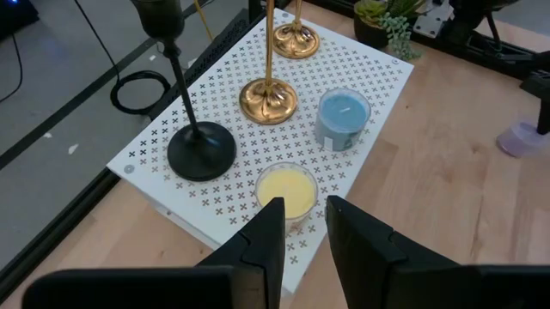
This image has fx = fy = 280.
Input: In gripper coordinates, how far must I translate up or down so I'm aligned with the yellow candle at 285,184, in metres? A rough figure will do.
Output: Shift 0.04 metres down.
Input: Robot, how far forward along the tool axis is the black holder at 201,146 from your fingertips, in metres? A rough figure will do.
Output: 0.15 metres more.
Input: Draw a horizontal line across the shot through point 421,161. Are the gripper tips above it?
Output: No.
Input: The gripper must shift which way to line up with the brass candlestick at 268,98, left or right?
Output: Left!
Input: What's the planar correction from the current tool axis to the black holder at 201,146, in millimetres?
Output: It's 82 millimetres to the left and 24 millimetres down in the gripper's frame.
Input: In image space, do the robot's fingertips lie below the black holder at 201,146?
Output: Yes.
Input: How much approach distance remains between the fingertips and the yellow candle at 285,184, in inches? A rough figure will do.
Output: 4 inches from the fingertips.
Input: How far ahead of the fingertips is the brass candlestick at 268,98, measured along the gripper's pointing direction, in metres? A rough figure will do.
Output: Roughly 0.21 metres.
